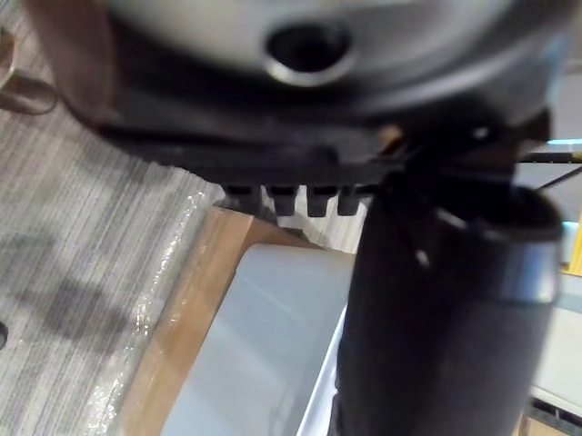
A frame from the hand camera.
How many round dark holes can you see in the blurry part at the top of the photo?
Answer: One
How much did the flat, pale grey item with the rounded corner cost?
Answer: Can't tell from the photo.
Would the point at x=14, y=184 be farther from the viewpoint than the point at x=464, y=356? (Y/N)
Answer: Y.
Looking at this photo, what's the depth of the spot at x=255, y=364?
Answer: 0.425m.
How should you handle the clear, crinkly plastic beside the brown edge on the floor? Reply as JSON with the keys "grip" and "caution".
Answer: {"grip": "pinch a loose fold gently", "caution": "pull slowly so it doesn't tear or snag"}
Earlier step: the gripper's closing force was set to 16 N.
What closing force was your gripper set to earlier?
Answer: The gripper's closing force was set to 16 N.
